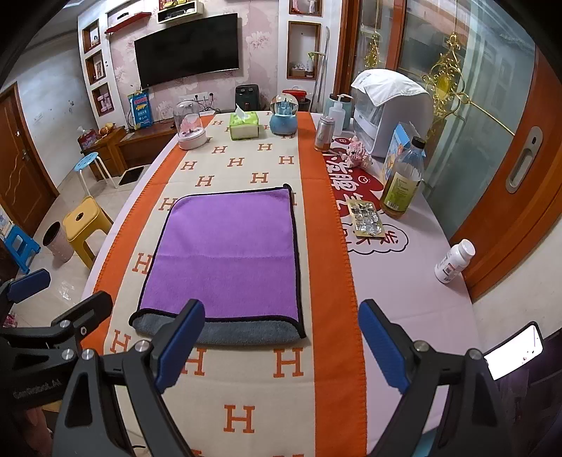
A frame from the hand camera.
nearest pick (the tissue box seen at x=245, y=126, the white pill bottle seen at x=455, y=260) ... white pill bottle
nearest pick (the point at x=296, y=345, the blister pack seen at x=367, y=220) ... point at x=296, y=345
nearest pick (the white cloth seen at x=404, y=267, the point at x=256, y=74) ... white cloth seen at x=404, y=267
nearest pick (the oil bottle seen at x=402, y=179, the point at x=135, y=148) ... oil bottle seen at x=402, y=179
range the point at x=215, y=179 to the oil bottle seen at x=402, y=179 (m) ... 0.46
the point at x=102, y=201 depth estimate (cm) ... 162
